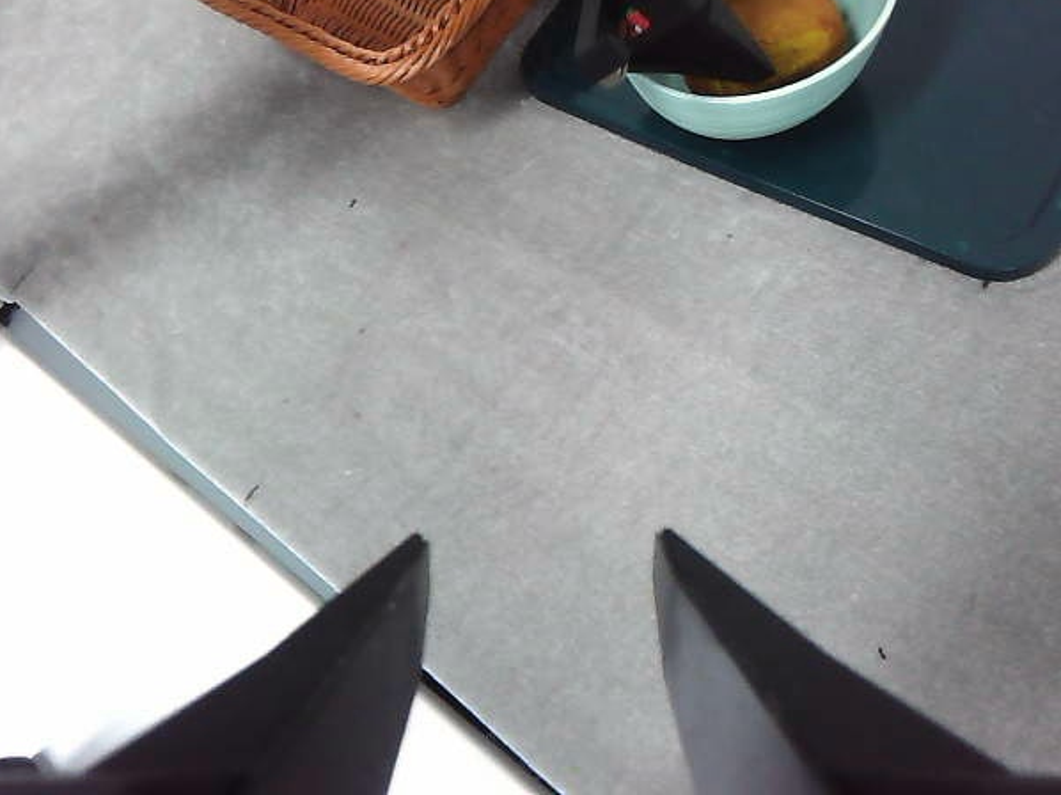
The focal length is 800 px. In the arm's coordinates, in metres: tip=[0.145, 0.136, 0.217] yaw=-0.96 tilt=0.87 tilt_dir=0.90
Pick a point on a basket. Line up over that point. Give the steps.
Basket: at (373, 4)
Spot straight below the gripper: (705, 675)
Gap right in the picture ≈ -0.160 m
Gap up in the picture ≈ 0.368 m
Picture right, in the arm's axes = (cos(yaw), sin(yaw)) = (cos(-0.96), sin(-0.96)) = (0.574, -0.819)
Picture up, in the arm's axes = (-sin(yaw), cos(yaw)) = (0.819, 0.574)
Move = gap right × picture right + gap up × picture up = -0.160 × (0.574, -0.819) + 0.368 × (0.819, 0.574) = (0.210, 0.342) m
Target = tip + move = (0.145, 0.136) + (0.210, 0.342) = (0.355, 0.478) m
Length of the move = √(0.210² + 0.342²) = 0.401 m
Lined up to begin with (within 0.02 m)? 0.401 ≥ 0.02, so no
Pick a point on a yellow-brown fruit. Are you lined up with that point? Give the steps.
Yellow-brown fruit: at (776, 29)
Spot straight below the gripper: (705, 675)
Gap right in the picture ≈ 0.055 m
Gap up in the picture ≈ 0.248 m
Picture right, in the arm's axes = (cos(yaw), sin(yaw)) = (cos(-0.96), sin(-0.96)) = (0.574, -0.819)
Picture up, in the arm's axes = (-sin(yaw), cos(yaw)) = (0.819, 0.574)
Move = gap right × picture right + gap up × picture up = 0.055 × (0.574, -0.819) + 0.248 × (0.819, 0.574) = (0.235, 0.097) m
Target = tip + move = (0.145, 0.136) + (0.235, 0.097) = (0.380, 0.233) m
Length of the move = √(0.235² + 0.097²) = 0.254 m
Lined up (within 0.02 m)? 0.254 ≥ 0.02, so no
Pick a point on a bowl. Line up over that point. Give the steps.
Bowl: at (754, 116)
Spot straight below the gripper: (705, 675)
Gap right in the picture ≈ 0.042 m
Gap up in the picture ≈ 0.208 m
Picture right, in the arm's axes = (cos(yaw), sin(yaw)) = (cos(-0.96), sin(-0.96)) = (0.574, -0.819)
Picture up, in the arm's axes = (-sin(yaw), cos(yaw)) = (0.819, 0.574)
Move = gap right × picture right + gap up × picture up = 0.042 × (0.574, -0.819) + 0.208 × (0.819, 0.574) = (0.194, 0.085) m
Target = tip + move = (0.145, 0.136) + (0.194, 0.085) = (0.339, 0.221) m
Length of the move = √(0.194² + 0.085²) = 0.212 m
Lined up to begin with (within 0.02 m)? 0.212 ≥ 0.02, so no
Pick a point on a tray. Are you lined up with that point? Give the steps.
Tray: at (967, 141)
Spot straight below the gripper: (705, 675)
Gap right in the picture ≈ 0.128 m
Gap up in the picture ≈ 0.211 m
Picture right, in the arm's axes = (cos(yaw), sin(yaw)) = (cos(-0.96), sin(-0.96)) = (0.574, -0.819)
Picture up, in the arm's axes = (-sin(yaw), cos(yaw)) = (0.819, 0.574)
Move = gap right × picture right + gap up × picture up = 0.128 × (0.574, -0.819) + 0.211 × (0.819, 0.574) = (0.246, 0.016) m
Target = tip + move = (0.145, 0.136) + (0.246, 0.016) = (0.391, 0.152) m
Length of the move = √(0.246² + 0.016²) = 0.247 m
Lined up (within 0.02 m)? 0.247 ≥ 0.02, so no
